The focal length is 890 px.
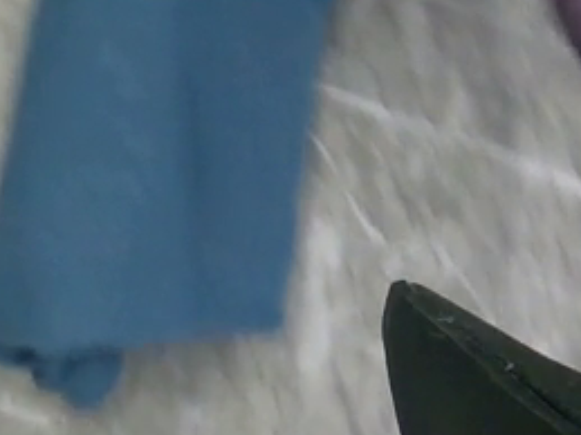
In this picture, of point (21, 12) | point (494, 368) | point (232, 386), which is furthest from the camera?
point (232, 386)

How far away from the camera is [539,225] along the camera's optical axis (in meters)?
0.299

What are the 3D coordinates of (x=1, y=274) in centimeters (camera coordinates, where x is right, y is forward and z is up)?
(-6.6, 19.6, -1.3)

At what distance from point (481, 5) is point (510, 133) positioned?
42mm

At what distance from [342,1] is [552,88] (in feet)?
0.244

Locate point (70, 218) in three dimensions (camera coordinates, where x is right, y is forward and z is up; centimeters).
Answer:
(-4.8, 19.0, 0.0)

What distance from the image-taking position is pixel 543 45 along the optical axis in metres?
0.296

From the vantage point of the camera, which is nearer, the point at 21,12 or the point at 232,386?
the point at 21,12

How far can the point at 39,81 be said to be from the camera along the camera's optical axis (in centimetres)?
19.8

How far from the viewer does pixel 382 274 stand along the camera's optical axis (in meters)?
0.289

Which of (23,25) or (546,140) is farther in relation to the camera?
(546,140)

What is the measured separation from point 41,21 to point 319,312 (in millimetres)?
131

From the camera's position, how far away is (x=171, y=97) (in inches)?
8.00

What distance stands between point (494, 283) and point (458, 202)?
0.029m

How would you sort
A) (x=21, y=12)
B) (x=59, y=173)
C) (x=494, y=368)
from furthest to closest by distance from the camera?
(x=21, y=12) > (x=59, y=173) > (x=494, y=368)

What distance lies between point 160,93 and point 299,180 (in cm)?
5.3

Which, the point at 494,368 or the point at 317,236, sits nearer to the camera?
the point at 494,368

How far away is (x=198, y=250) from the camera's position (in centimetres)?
20.5

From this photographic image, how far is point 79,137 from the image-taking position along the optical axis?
0.192 m

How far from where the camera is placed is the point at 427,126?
0.289m

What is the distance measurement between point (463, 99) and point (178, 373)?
4.94 inches

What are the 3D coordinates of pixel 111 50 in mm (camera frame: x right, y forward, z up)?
(-41, 196, 38)

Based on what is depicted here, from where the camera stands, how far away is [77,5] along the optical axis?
0.196m
